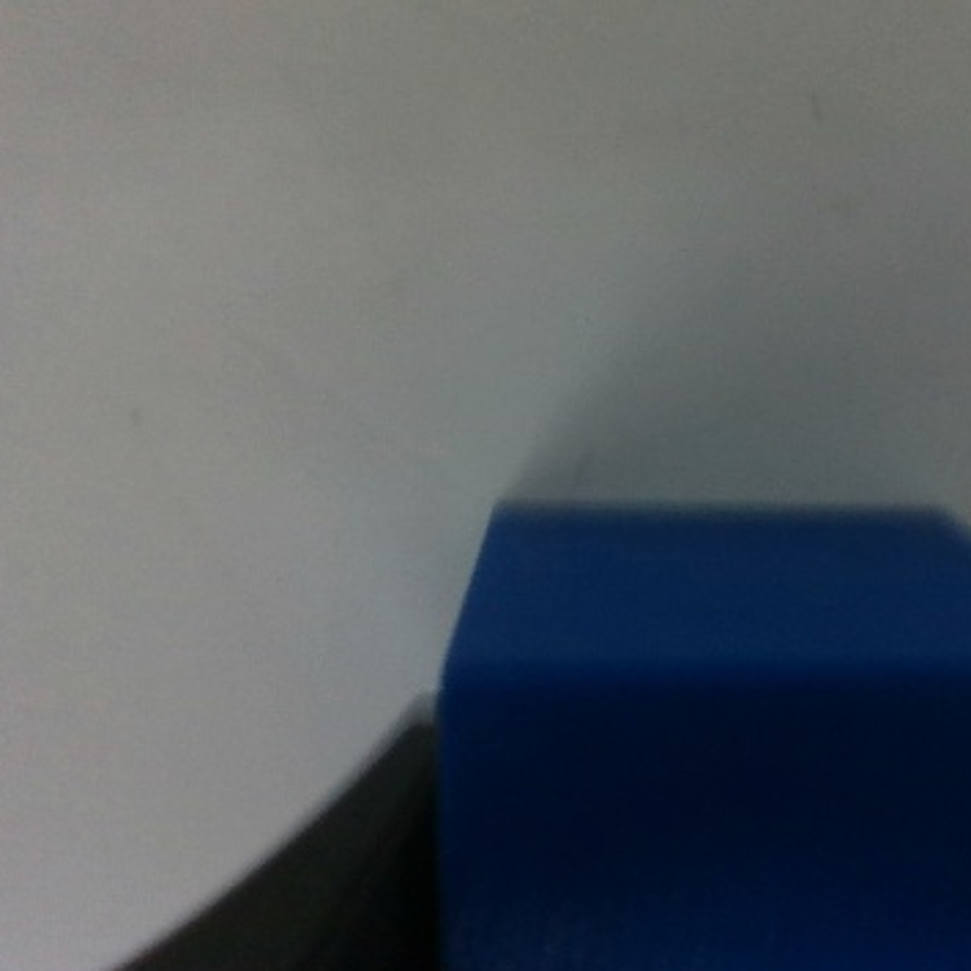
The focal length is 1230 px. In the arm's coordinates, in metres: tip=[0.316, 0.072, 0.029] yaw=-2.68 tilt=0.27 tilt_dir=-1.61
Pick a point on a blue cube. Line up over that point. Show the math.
Blue cube: at (786, 720)
Spot straight below the gripper: (739, 831)
Error right in the image ≈ 0.000 m
Error up in the image ≈ 0.018 m
Image right, in the arm's axes = (cos(yaw), sin(yaw)) = (cos(-2.68), sin(-2.68)) = (-0.895, -0.445)
Image up, in the arm's axes = (-sin(yaw), cos(yaw)) = (0.445, -0.895)
Move = error right × image right + error up × image up = 0.000 × (-0.895, -0.445) + 0.018 × (0.445, -0.895) = (0.008, -0.016) m
Goal = tip + move = (0.316, 0.072) + (0.008, -0.016) = (0.324, 0.056) m
Distance to move = √(0.008² + (-0.016)²) = 0.018 m
Lined up already (within 0.02 m)? 0.018 < 0.02, so yes
